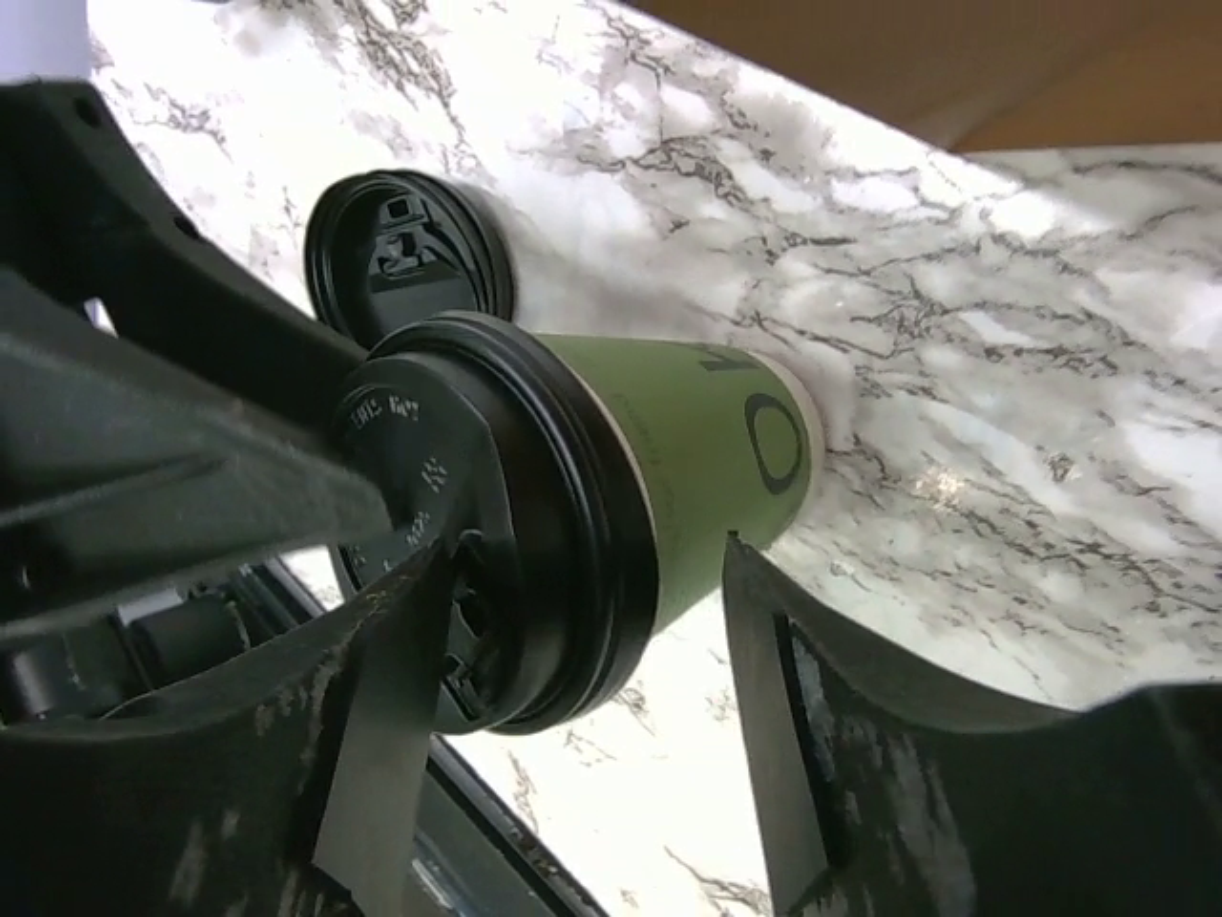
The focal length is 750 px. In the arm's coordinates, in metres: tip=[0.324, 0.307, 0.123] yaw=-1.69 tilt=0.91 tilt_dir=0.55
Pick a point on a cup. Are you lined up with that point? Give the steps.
Cup: pixel (608, 457)
Spot straight below the gripper: (585, 561)
Gap right in the picture ≈ 0.006 m
Gap up in the picture ≈ 0.022 m
Picture right, in the arm's axes = (cos(yaw), sin(yaw)) = (cos(-1.69), sin(-1.69)) = (-0.119, -0.993)
Picture up, in the arm's axes = (-sin(yaw), cos(yaw)) = (0.993, -0.119)
Move = gap right × picture right + gap up × picture up = 0.006 × (-0.119, -0.993) + 0.022 × (0.993, -0.119) = (0.021, -0.009) m
Goal = tip + move = (0.324, 0.307) + (0.021, -0.009) = (0.345, 0.298) m
Length of the move = √(0.021² + (-0.009)²) = 0.023 m
Lined up (within 0.02 m)? 0.023 ≥ 0.02, so no
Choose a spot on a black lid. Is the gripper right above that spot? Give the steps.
Black lid: pixel (405, 249)
Spot straight below the gripper: (585, 561)
Gap right in the picture ≈ -0.161 m
Gap up in the picture ≈ 0.074 m
Picture right, in the arm's axes = (cos(yaw), sin(yaw)) = (cos(-1.69), sin(-1.69)) = (-0.119, -0.993)
Picture up, in the arm's axes = (-sin(yaw), cos(yaw)) = (0.993, -0.119)
Move = gap right × picture right + gap up × picture up = -0.161 × (-0.119, -0.993) + 0.074 × (0.993, -0.119) = (0.093, 0.151) m
Goal = tip + move = (0.324, 0.307) + (0.093, 0.151) = (0.417, 0.458) m
Length of the move = √(0.093² + 0.151²) = 0.177 m
Lined up (within 0.02 m)? 0.177 ≥ 0.02, so no
